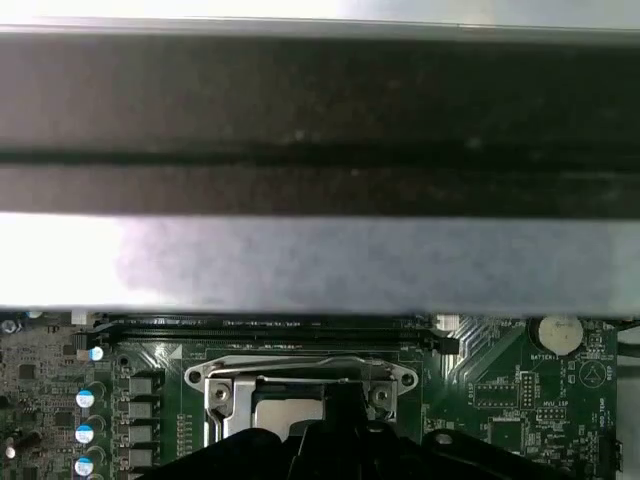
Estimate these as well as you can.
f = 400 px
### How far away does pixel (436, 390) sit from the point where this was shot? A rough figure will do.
about 18 cm

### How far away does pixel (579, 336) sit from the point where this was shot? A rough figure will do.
about 17 cm

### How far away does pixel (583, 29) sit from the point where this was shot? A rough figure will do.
about 20 cm

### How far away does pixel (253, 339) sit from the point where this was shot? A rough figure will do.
about 17 cm

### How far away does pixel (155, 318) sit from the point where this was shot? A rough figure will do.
about 17 cm

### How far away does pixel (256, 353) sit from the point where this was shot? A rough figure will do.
about 17 cm

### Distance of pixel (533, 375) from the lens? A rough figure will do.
about 18 cm

